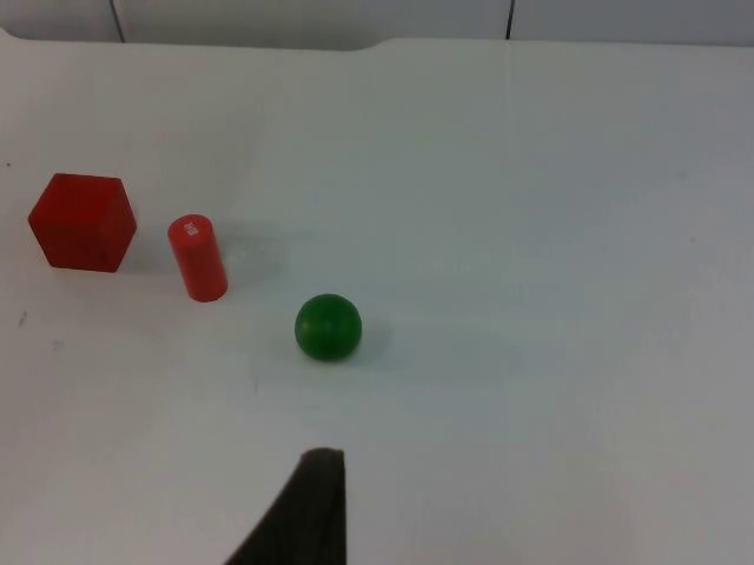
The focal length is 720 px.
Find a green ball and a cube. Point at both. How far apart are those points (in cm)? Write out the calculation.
Green ball: pixel (328, 326), depth ≈ 44.8 cm
Cube: pixel (81, 223), depth ≈ 48.9 cm
Difference across the image ≈ 18.2 cm
Depth difference = 48.9 − 44.8 = 4.1 cm
Distance = √(difference across the image² + depth difference²) = √(18.2² + 4.1²) = 18.7 cm
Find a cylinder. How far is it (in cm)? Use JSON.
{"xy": [197, 258], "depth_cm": 47.1}
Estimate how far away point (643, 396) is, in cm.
45.4
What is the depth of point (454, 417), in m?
0.444
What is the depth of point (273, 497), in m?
0.410
